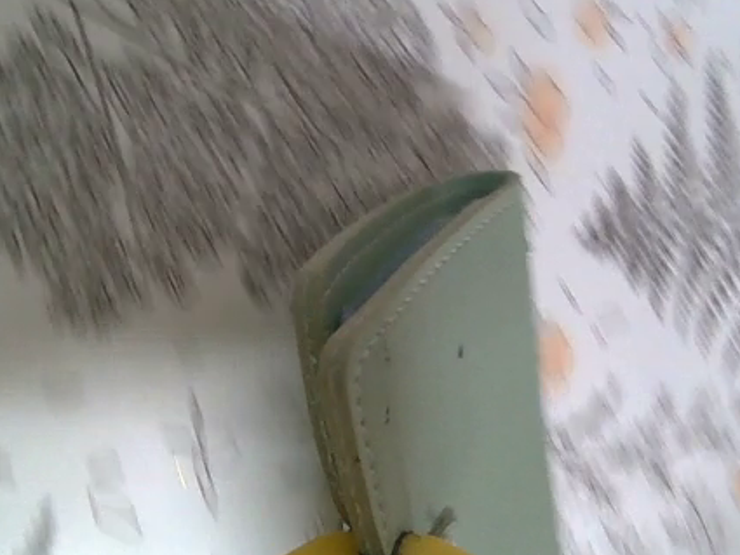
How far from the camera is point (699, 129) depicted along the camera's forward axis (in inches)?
7.46

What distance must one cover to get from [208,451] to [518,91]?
0.334ft

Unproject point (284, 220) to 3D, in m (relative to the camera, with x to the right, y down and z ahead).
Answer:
(-0.016, -0.011, 0.128)

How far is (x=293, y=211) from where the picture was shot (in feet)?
0.42

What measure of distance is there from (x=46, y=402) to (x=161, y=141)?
0.155 feet

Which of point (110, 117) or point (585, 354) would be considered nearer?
point (110, 117)

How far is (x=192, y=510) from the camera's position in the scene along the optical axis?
12.3 cm

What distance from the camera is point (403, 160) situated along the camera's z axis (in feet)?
0.46

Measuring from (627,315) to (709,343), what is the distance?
0.04m

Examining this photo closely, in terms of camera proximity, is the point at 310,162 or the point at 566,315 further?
the point at 566,315

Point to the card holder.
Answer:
(437,378)

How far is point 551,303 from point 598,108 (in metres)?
0.05

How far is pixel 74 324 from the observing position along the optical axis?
11.0 centimetres

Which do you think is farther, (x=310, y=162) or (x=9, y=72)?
(x=310, y=162)

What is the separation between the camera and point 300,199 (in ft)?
0.42

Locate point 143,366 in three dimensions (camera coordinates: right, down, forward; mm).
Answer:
(-39, 15, 117)

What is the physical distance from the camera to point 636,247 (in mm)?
181

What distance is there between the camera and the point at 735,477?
218 mm
